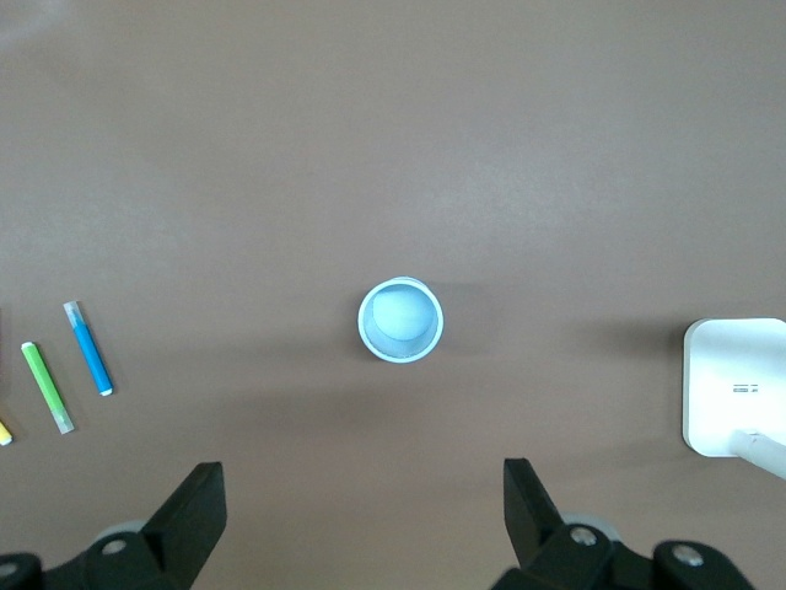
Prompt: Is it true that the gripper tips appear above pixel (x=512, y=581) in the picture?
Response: Yes.

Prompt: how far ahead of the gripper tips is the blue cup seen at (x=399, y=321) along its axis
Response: The forward offset of the blue cup seen at (x=399, y=321) from the gripper's fingertips along the gripper's pointing direction is 42.0 cm.

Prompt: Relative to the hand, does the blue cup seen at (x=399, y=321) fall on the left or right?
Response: Relative to my fingers, the blue cup seen at (x=399, y=321) is on my right.

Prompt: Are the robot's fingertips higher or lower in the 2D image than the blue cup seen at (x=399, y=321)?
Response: The robot's fingertips are lower in the 2D image.

